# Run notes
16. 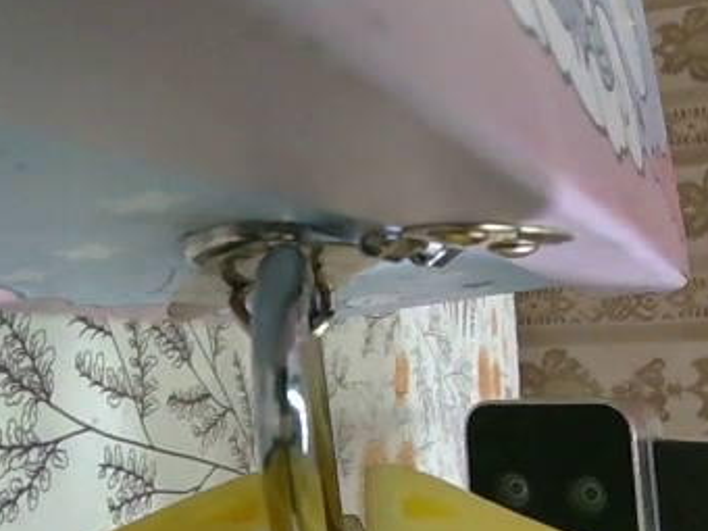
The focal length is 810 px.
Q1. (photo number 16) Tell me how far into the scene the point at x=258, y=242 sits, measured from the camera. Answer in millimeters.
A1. approximately 73 mm

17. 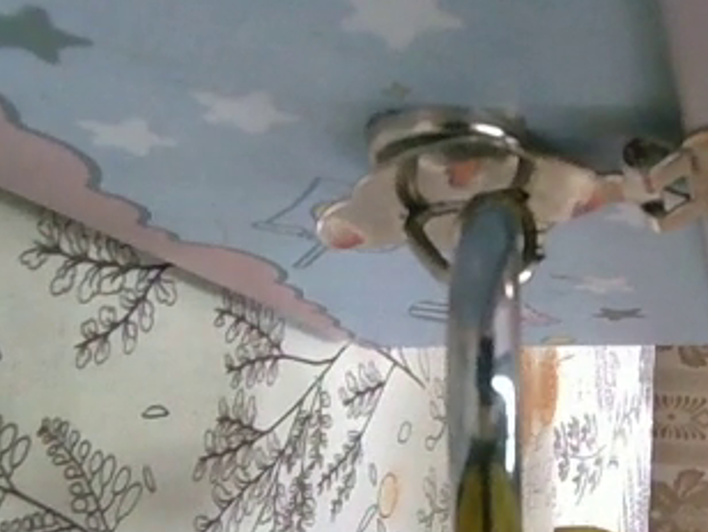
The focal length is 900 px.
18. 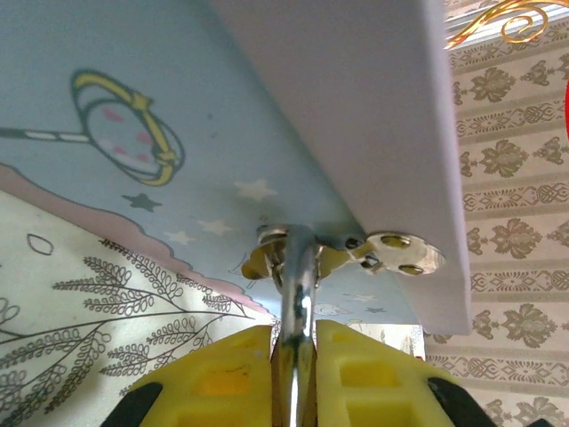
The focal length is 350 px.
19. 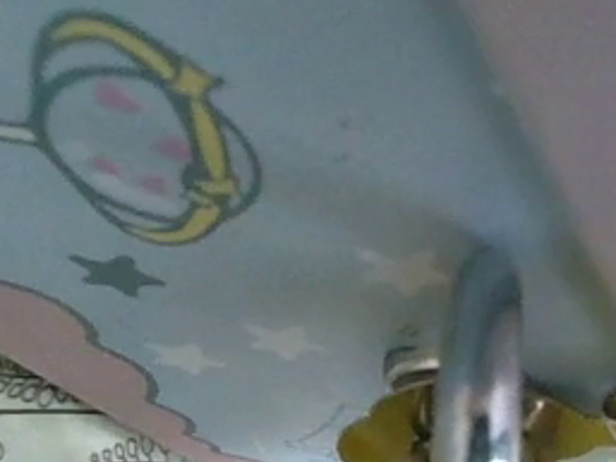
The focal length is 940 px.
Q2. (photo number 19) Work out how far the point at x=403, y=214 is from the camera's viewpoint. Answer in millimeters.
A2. approximately 68 mm

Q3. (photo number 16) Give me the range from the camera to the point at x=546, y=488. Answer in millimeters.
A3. approximately 196 mm

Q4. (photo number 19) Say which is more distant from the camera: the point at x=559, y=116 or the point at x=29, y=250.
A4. the point at x=29, y=250

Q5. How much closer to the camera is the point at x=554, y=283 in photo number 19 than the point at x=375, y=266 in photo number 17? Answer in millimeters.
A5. 36 mm

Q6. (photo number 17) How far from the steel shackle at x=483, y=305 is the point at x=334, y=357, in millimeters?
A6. approximately 91 mm

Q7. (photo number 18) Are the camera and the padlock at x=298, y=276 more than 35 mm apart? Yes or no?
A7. yes

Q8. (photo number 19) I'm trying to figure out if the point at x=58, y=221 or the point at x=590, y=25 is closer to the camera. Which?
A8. the point at x=590, y=25

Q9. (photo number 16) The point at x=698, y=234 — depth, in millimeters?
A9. approximately 655 mm

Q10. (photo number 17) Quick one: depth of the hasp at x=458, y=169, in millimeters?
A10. approximately 70 mm

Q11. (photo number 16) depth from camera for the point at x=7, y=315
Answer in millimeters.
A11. approximately 129 mm

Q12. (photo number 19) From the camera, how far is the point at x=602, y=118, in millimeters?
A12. approximately 54 mm

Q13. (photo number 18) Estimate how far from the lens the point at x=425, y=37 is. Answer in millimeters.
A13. approximately 34 mm

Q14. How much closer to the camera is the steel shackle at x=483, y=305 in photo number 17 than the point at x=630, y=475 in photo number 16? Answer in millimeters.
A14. 116 mm

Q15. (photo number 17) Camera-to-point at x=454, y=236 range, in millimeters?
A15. approximately 80 mm

